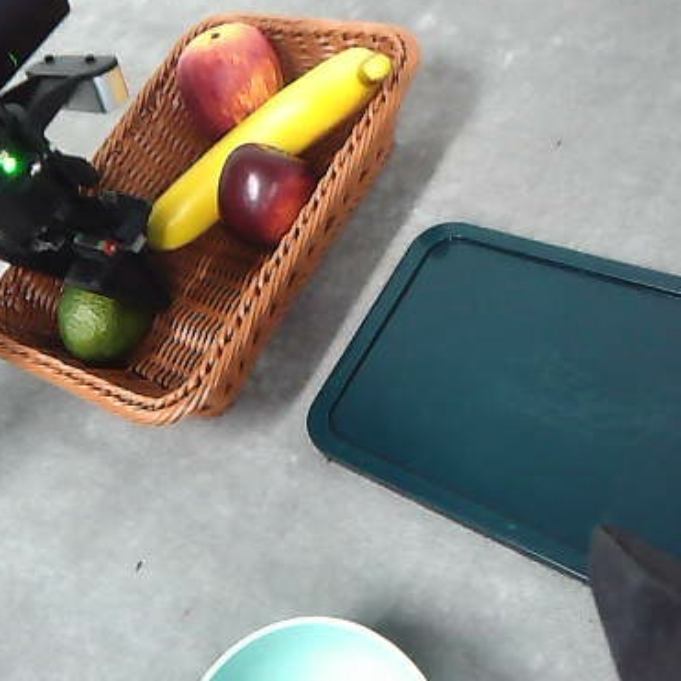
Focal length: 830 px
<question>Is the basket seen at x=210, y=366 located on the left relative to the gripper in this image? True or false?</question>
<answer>true</answer>
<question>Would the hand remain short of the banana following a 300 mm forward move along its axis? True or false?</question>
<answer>true</answer>
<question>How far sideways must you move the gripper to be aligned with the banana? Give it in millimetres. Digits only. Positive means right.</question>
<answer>32</answer>
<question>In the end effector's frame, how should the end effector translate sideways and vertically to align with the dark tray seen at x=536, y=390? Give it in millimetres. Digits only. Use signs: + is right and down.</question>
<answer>129, 98</answer>
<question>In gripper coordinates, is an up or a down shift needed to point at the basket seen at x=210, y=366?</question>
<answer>down</answer>
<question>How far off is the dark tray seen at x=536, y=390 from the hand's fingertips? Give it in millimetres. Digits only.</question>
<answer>327</answer>
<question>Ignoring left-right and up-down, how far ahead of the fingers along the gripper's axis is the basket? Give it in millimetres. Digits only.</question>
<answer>303</answer>
